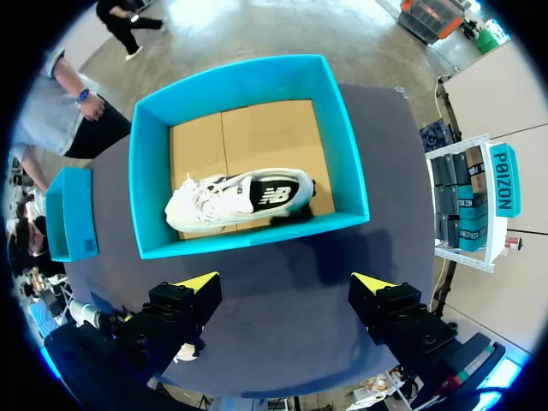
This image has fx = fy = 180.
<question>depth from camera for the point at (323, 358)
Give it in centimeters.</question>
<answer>That's 38.5 centimeters.</answer>
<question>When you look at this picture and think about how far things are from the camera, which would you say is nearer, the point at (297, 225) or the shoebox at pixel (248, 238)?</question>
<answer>Closer: the shoebox at pixel (248, 238)</answer>
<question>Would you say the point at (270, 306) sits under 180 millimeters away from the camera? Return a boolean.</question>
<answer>false</answer>
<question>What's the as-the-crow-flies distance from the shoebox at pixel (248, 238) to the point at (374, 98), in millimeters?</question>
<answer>My estimate is 469 millimeters.</answer>
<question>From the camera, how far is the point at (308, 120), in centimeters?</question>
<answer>Its depth is about 36.6 centimeters.</answer>
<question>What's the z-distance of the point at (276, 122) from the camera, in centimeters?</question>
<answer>36.3 centimeters.</answer>
